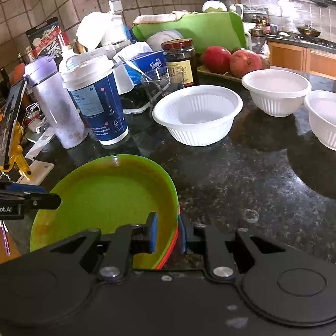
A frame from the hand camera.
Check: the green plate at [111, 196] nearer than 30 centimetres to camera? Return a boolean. True
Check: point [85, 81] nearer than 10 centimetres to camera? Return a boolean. False
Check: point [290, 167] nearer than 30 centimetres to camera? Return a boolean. True
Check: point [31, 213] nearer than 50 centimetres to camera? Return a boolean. True
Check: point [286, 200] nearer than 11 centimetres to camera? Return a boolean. False
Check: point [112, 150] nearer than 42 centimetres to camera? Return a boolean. True
